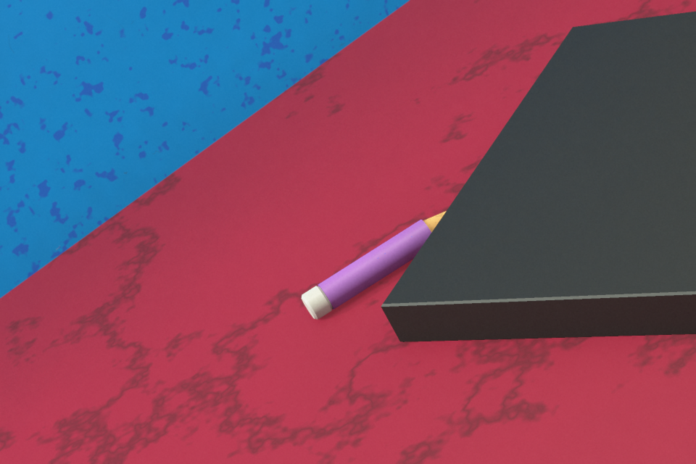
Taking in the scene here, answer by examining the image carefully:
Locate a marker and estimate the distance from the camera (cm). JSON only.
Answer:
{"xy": [369, 268], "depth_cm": 95.1}

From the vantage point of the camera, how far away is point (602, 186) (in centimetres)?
90.0

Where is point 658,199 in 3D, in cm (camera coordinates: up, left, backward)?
(1.3, -12.0, -87.4)

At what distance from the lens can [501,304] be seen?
0.867 metres

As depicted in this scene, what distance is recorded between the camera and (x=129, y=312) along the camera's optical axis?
1.034 metres

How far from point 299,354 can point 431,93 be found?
190mm

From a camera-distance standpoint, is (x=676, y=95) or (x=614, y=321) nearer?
(x=614, y=321)

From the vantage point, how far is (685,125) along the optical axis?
909 mm

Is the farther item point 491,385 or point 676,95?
point 676,95

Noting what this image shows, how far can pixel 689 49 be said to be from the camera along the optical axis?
3.144 ft

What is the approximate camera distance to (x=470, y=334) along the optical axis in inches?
34.93

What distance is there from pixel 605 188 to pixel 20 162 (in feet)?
1.469

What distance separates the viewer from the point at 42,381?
1017 millimetres

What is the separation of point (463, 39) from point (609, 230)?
259 mm

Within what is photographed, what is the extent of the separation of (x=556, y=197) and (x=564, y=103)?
0.073 metres

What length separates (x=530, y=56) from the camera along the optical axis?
1.063 metres

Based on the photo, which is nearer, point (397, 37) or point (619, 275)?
point (619, 275)

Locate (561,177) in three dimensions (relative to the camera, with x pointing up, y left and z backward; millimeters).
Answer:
(22, -87, -920)
